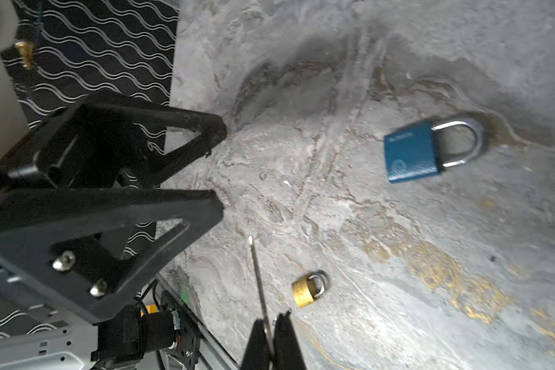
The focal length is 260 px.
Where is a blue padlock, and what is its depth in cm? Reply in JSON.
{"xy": [414, 160], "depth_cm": 18.7}
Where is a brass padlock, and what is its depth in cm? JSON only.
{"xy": [306, 290], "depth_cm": 25.9}
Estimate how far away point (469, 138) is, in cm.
17.4
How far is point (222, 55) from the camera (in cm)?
47.9
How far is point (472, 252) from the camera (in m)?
0.167
